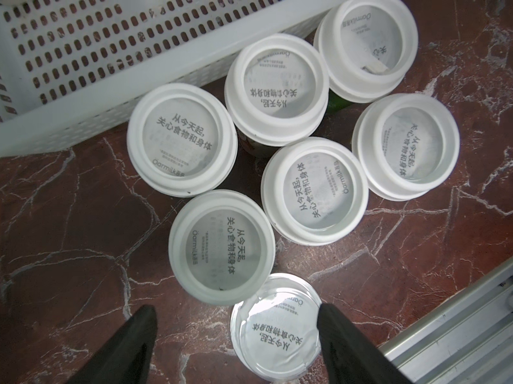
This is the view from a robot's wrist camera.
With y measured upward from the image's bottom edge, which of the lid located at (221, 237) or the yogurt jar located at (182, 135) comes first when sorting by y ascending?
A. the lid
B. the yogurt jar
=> A. the lid
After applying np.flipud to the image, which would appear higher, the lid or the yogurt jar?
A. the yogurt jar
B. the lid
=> B. the lid
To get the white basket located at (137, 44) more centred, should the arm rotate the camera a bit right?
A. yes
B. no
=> B. no
